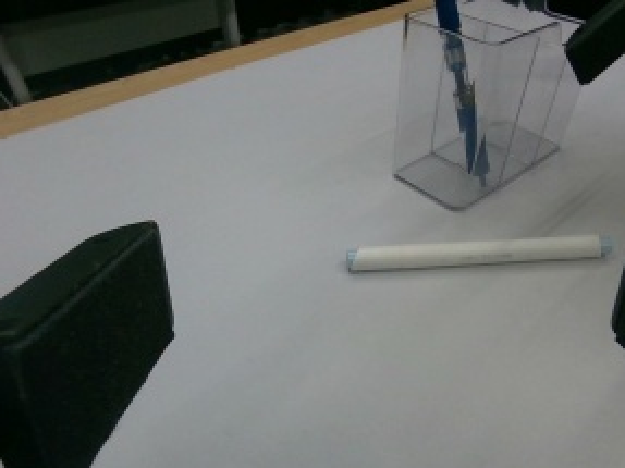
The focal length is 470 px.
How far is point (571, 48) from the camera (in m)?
0.21
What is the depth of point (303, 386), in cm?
20.2
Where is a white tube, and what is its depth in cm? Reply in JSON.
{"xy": [576, 247], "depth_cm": 25.7}
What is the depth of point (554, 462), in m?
0.18
